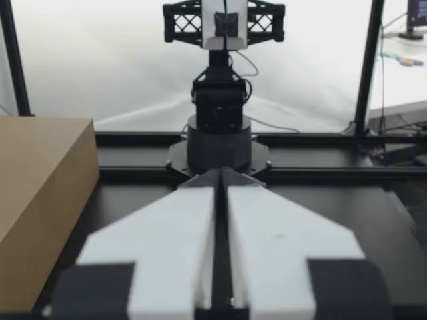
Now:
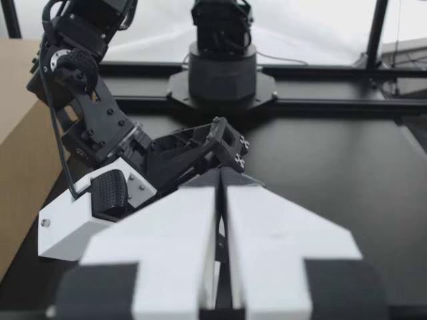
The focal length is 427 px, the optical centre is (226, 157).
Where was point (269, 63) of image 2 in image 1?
[262, 131]
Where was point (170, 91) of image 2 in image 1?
[170, 161]
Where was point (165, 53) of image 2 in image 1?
[164, 121]
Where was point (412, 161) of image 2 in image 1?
[402, 228]
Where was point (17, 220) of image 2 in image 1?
[24, 296]
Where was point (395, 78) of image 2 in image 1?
[383, 144]
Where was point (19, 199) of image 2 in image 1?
[27, 275]
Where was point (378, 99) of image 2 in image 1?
[368, 166]
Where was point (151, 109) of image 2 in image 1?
[152, 178]
